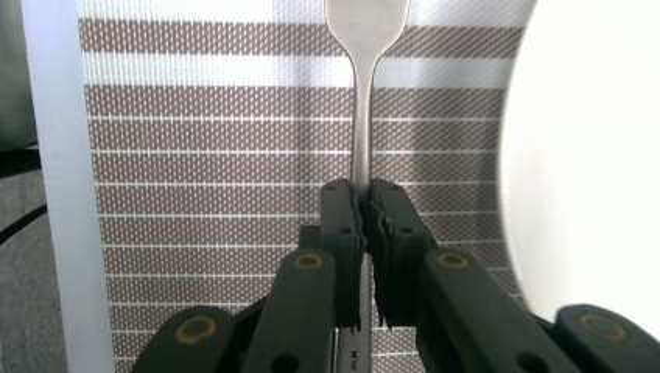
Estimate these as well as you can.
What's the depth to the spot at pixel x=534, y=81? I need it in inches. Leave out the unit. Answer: 4.0
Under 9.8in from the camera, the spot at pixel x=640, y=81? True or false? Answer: True
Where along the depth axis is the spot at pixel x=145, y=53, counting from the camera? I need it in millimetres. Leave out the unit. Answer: 123
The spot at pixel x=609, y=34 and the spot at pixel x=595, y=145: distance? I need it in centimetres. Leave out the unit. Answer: 4.2
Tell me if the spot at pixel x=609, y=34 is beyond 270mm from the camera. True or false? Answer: False
